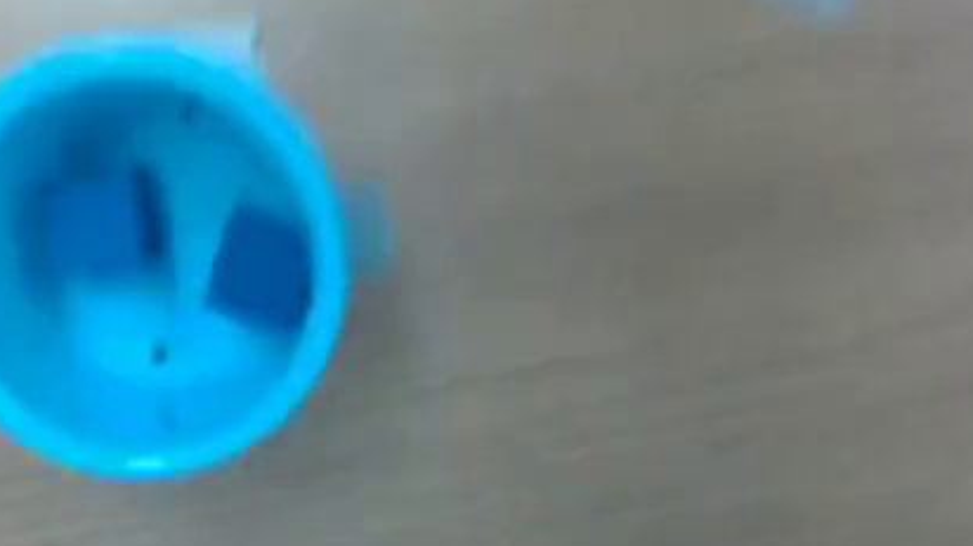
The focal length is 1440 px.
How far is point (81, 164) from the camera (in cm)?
39.3
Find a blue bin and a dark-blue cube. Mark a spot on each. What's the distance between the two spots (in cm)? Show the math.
Blue bin: at (119, 372), depth ≈ 41.4 cm
Dark-blue cube: at (260, 277), depth ≈ 38.2 cm
Difference across the image ≈ 4.8 cm
Depth difference = 41.4 − 38.2 = 3.2 cm
Distance = √(difference across the image² + depth difference²) = √(4.8² + 3.2²) = 5.8 cm
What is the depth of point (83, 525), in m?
0.440
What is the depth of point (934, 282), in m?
0.403
